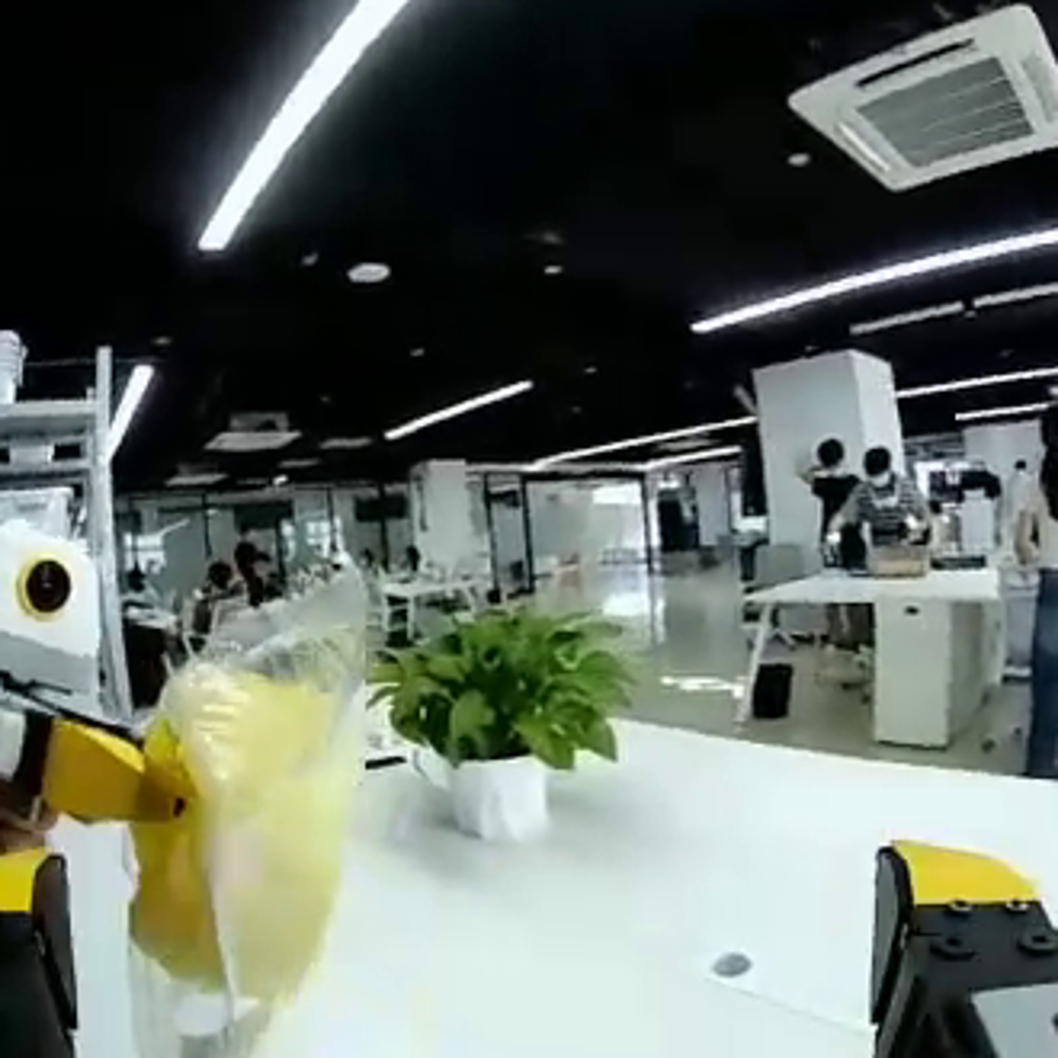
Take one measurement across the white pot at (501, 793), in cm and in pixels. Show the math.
Real span ≈ 13.2 cm
Edges: (453, 798), (546, 798)
Span in pixels = 546 - 453 = 93 px
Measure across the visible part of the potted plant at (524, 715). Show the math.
Real span ≈ 28.6 cm
Edges: (439, 752), (627, 671)
Span in pixels = sqrt((627 - 439)^2 + (752 - 671)^2) = 205 px
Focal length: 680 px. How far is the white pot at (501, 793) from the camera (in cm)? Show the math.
Distance from the camera = focal length * real span / span in pixels = 680 * 13.2 / 93 = 96.5 cm
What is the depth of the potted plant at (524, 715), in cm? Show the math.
Distance from the camera = focal length * real span / span in pixels = 680 * 28.6 / 205 = 94.9 cm
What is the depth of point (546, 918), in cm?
69.5
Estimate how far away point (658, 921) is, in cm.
65.7
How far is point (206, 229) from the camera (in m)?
2.592
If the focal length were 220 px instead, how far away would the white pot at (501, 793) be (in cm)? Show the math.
Distance from the camera = focal length * real span / span in pixels = 220 * 13.2 / 93 = 31.2 cm
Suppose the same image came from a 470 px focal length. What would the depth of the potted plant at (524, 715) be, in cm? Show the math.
Distance from the camera = focal length * real span / span in pixels = 470 * 28.6 / 205 = 65.6 cm
